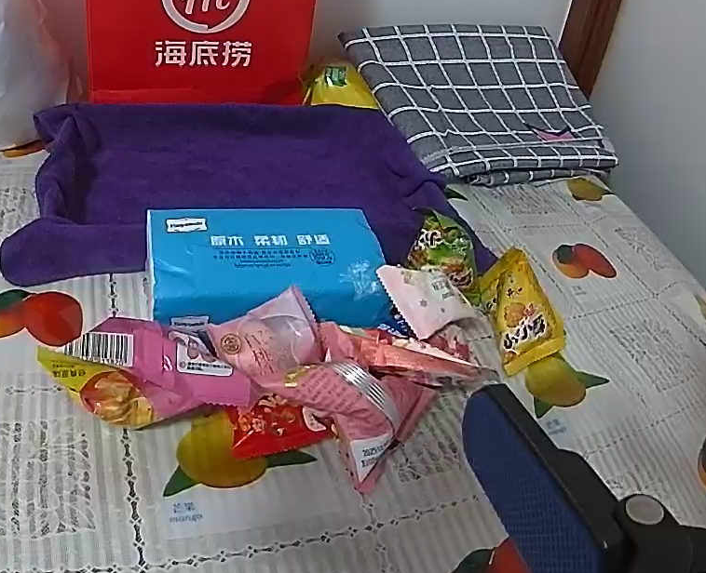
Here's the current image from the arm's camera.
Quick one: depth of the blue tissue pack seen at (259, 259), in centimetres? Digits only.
34.9
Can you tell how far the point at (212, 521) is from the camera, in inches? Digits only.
10.9
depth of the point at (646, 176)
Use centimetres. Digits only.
76.0
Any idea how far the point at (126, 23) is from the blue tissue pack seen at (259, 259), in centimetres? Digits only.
29.2
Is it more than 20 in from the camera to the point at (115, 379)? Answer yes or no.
No
